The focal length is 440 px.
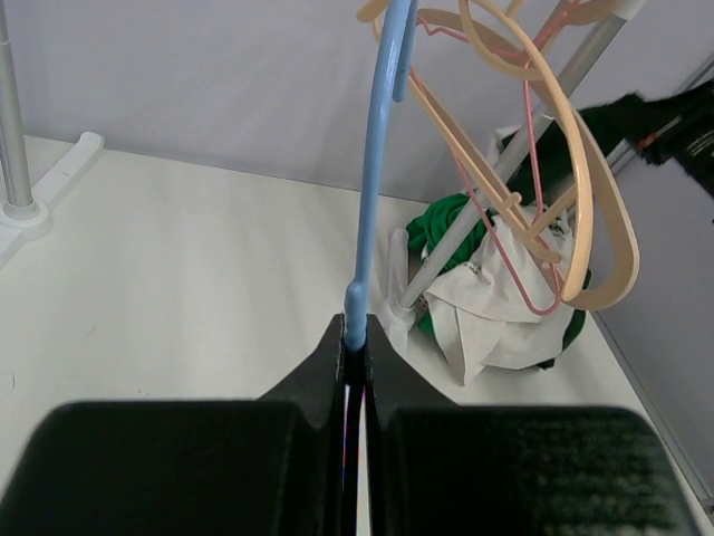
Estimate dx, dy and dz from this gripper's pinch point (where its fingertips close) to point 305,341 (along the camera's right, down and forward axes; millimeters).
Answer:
(-76, 79, 457)

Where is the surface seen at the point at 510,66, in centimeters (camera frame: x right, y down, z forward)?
(12.5, -17.1, 36.1)

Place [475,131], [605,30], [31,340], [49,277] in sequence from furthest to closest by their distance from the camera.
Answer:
[475,131], [49,277], [31,340], [605,30]

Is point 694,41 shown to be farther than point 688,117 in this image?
Yes

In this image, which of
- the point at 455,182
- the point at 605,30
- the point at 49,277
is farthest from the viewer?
the point at 455,182

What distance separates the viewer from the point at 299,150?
78.1 cm

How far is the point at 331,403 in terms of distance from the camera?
8.0 cm

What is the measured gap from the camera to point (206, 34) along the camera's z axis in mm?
597

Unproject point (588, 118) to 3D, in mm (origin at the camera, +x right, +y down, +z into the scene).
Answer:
(303, -203, 576)

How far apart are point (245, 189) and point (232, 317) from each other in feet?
0.86

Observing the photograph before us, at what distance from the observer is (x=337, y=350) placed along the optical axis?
0.11 meters

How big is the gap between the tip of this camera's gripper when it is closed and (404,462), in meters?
0.12

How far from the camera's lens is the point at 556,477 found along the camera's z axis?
31 millimetres

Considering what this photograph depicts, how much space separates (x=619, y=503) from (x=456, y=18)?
1.752 feet

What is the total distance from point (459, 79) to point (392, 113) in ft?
0.41

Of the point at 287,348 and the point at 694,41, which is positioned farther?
the point at 694,41

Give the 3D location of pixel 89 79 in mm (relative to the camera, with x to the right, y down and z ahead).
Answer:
(-387, -273, 616)

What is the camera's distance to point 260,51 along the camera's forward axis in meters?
0.63

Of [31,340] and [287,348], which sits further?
[287,348]

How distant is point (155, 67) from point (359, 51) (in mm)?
298

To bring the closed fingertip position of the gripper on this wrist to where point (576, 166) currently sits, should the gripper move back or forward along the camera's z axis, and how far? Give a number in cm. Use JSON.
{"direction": "forward", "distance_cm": 17.6}

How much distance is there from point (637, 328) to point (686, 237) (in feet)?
0.69

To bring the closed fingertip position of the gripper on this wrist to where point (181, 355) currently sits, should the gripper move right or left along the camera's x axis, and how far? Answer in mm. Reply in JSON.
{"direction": "left", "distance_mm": 217}

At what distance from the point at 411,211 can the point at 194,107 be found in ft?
1.44

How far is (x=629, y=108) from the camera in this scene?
0.55m

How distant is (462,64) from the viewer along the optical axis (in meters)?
0.71

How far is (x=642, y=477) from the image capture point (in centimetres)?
3.1
